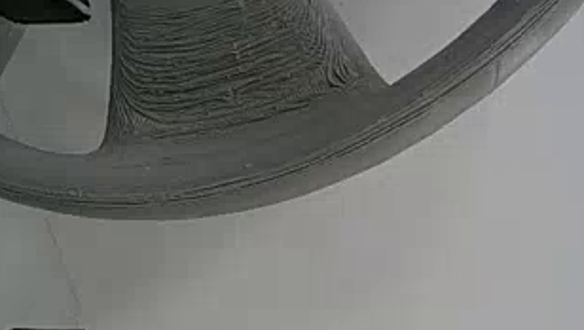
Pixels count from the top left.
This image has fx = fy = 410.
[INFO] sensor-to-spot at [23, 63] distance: 9.9 inches
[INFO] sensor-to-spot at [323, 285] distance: 8.9 inches
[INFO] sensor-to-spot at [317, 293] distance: 8.9 inches
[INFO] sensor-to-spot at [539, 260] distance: 7.8 inches
